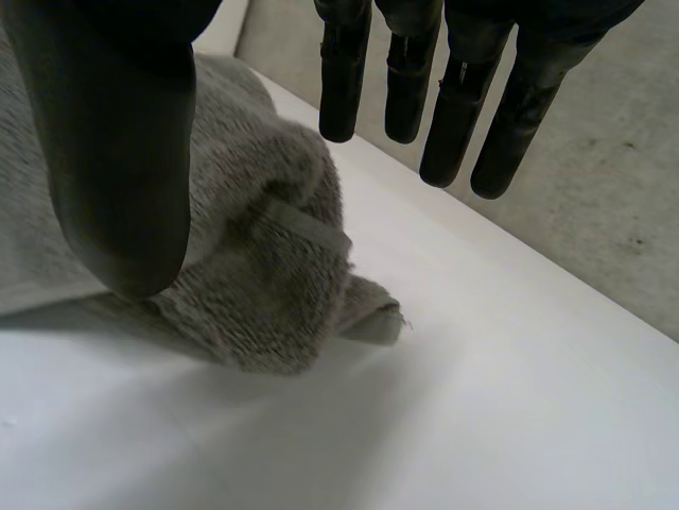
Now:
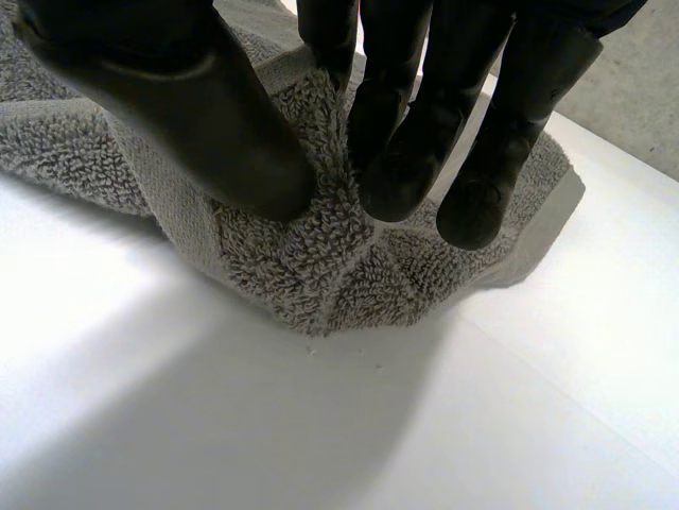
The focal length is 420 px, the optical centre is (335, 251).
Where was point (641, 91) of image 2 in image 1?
out of view
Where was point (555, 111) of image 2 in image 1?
[638, 317]
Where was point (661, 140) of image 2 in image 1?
out of view
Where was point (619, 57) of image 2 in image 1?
out of view
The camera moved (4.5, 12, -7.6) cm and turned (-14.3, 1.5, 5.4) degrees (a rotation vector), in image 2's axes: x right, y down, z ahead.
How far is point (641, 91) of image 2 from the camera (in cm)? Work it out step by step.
Match in image 1: out of view, so can't triangulate
Depth ≈ 54.2 cm
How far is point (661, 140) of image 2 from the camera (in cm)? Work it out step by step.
Match in image 1: out of view, so can't triangulate
Depth ≈ 55.0 cm
